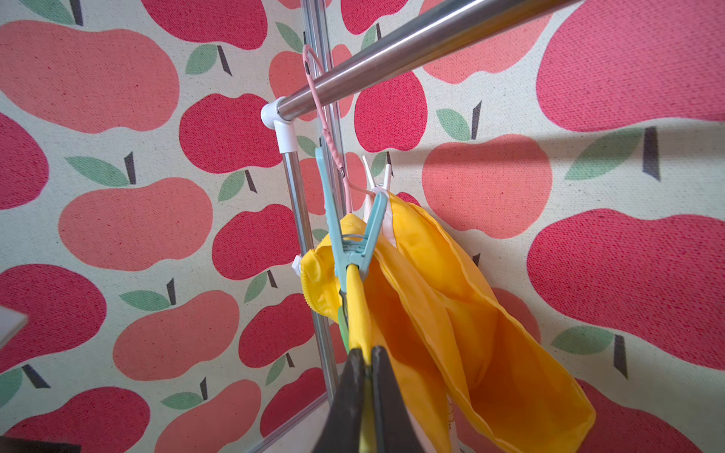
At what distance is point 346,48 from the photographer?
1.643 feet

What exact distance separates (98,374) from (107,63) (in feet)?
1.423

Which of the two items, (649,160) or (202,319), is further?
(202,319)

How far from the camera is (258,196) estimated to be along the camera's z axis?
49.9cm

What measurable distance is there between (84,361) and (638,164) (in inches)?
29.24

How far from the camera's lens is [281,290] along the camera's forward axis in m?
0.552

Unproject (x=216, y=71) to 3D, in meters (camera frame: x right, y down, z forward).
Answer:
(-0.251, -0.233, 0.430)

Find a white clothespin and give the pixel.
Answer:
(387, 177)

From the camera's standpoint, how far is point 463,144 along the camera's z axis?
0.369 metres

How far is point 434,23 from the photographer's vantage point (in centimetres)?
12.7

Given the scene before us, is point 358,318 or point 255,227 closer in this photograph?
point 358,318

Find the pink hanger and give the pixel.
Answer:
[333, 149]

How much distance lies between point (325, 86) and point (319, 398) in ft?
2.266

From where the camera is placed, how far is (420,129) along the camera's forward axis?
1.374ft

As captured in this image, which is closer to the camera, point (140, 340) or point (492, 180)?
point (492, 180)

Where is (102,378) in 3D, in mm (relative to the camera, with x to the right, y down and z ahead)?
(-412, 236, 399)

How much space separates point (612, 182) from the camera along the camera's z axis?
258 mm

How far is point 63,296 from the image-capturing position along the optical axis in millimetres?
360
